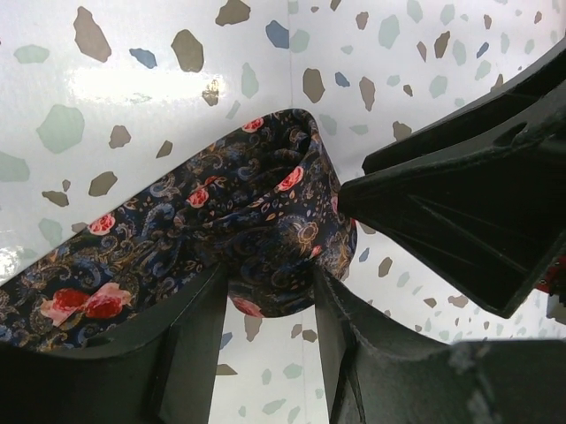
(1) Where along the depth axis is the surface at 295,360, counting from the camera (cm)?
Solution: 23.4 cm
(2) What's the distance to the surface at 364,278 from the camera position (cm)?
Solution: 24.9 cm
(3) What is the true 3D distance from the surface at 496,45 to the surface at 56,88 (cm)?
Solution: 29.9 cm
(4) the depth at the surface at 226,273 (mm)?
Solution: 140 mm
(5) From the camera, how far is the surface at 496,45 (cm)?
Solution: 26.6 cm
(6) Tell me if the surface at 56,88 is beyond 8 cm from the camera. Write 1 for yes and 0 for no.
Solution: 1
